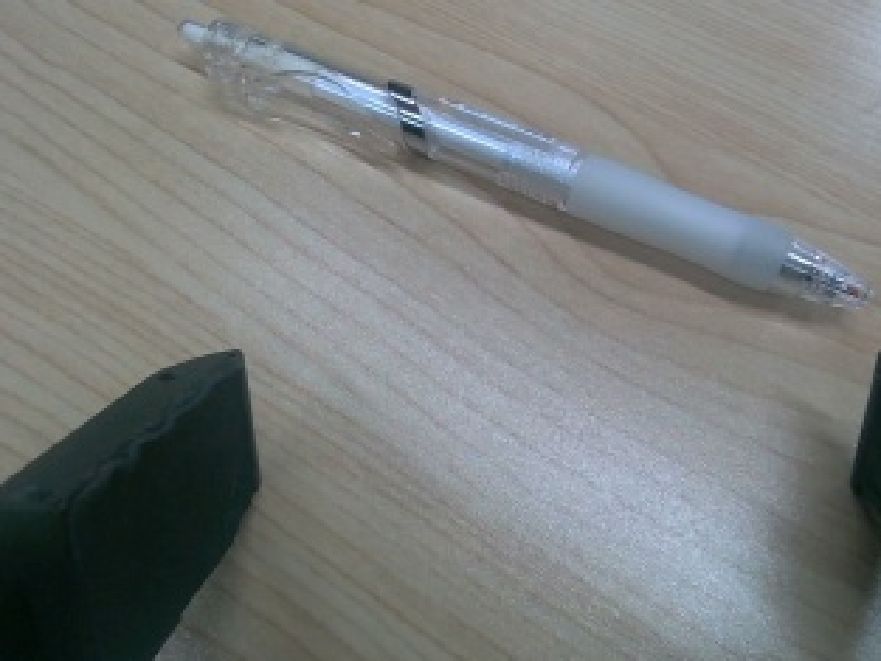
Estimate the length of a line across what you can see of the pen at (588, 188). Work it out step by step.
Actual size: about 14.5 cm
Edge pixels: (197, 50), (870, 289)
Size in the image = sqrt((870 - 197)^2 + (289 - 50)^2) = 714 px
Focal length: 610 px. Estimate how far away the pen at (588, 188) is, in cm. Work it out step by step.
Distance = focal length * actual size / size in the image = 610 * 14.5 / 714 = 12.4 cm
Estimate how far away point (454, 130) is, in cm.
11.9
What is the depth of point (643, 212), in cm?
11.0
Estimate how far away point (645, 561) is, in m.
0.091
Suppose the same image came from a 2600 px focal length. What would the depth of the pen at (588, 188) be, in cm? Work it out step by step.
Distance = focal length * actual size / size in the image = 2600 * 14.5 / 714 = 52.8 cm
